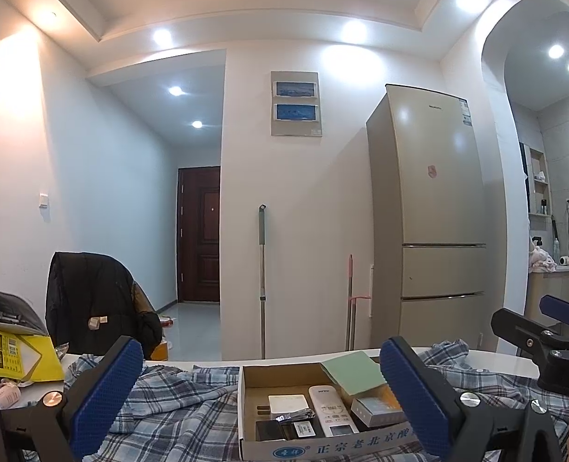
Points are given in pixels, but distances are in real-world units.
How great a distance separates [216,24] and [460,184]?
6.072 feet

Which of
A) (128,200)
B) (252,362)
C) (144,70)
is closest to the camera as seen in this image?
(252,362)

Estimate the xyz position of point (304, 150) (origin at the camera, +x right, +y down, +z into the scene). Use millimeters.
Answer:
(128, -509, 1761)

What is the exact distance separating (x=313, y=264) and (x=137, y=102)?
2.531 meters

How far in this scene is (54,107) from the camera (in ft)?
4.753

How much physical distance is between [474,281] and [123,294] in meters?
1.805

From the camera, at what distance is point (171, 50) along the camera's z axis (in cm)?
179.3

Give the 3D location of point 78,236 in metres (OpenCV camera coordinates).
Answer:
(-1.670, 0.007, 1.892)

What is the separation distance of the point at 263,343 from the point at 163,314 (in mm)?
2391

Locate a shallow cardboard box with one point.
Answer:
[309, 446]

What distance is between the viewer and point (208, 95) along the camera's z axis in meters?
2.661

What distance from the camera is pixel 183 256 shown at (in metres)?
4.327

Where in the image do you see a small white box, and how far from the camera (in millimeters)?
(288, 404), 314 millimeters

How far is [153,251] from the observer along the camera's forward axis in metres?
3.443

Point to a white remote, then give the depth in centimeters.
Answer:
(332, 411), 30.1 centimeters

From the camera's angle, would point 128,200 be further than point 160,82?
Yes

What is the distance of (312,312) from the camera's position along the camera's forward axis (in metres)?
1.681

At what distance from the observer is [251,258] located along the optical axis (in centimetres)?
170.6

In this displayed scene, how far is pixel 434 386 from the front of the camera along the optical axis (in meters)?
0.071

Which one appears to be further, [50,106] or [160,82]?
[160,82]
